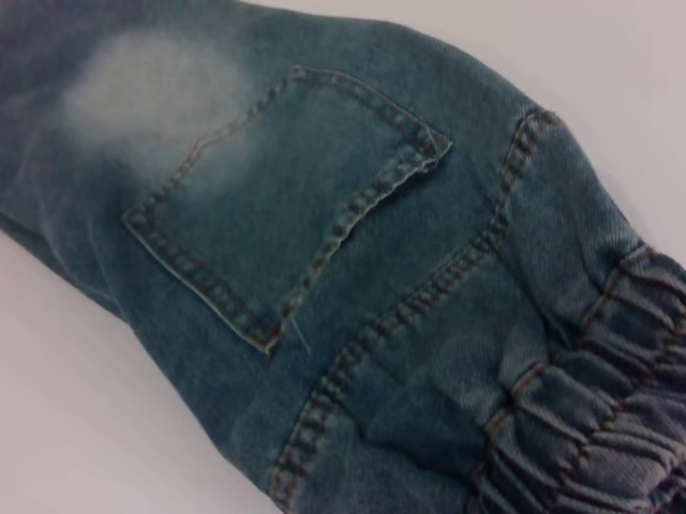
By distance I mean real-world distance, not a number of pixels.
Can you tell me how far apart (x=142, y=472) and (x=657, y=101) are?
263mm

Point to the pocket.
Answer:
[291,205]

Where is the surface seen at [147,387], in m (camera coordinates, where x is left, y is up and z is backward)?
(0.085, -0.054, -0.274)

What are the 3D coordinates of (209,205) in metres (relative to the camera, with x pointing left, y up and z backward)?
(0.060, 0.023, -0.276)

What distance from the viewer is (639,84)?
11.36 inches

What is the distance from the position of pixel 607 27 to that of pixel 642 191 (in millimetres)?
93

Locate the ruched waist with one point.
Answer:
(600, 429)

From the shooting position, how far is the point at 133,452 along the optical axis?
0.864 feet

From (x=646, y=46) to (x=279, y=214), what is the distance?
183 millimetres

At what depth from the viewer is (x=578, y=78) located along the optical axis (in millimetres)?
299

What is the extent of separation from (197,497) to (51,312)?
12.1cm

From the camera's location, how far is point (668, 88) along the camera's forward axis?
284 millimetres

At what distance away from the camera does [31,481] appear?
265 millimetres

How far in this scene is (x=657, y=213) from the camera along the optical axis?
0.256 m

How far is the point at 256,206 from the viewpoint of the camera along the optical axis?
274 mm

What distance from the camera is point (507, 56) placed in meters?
0.315
